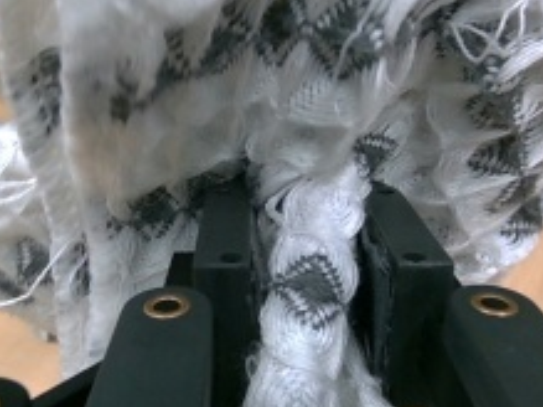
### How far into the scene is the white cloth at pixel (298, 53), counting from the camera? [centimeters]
8.6

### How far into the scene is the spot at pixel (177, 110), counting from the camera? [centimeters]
8.7

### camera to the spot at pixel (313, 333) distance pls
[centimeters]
7.7

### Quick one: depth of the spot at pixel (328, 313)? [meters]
0.079

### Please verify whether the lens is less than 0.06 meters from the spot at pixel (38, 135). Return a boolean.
False

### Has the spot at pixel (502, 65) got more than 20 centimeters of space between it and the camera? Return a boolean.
False

